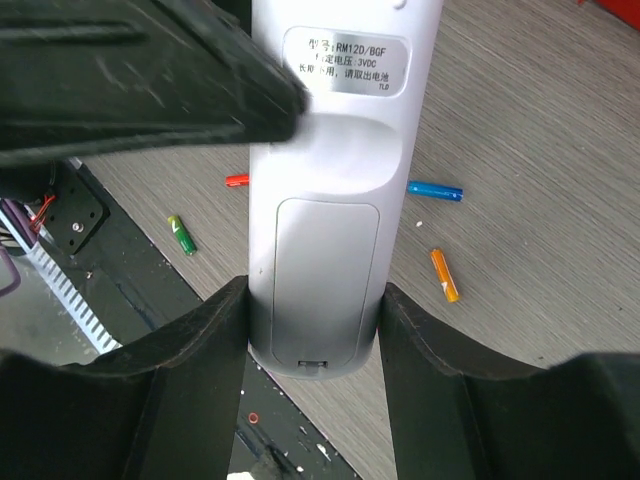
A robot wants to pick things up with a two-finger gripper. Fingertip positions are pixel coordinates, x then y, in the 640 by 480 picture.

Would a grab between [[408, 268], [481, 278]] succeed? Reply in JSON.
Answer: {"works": false, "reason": "blocked"}

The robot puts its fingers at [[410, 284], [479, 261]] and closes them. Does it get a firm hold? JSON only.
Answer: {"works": true}

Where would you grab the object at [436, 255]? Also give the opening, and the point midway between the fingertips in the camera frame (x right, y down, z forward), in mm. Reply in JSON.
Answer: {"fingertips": [[426, 281], [463, 268]], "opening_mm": 31, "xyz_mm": [98, 28, 312]}

